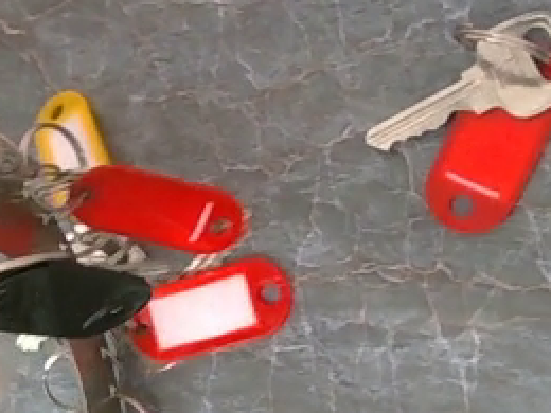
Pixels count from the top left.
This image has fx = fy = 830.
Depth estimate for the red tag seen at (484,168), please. Its depth is about 20.2 cm.
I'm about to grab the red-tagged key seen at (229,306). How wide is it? Close to 2.0 cm.
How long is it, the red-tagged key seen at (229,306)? It's 4.8 cm long.
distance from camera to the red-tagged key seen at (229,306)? The red-tagged key seen at (229,306) sits about 22.5 cm away.
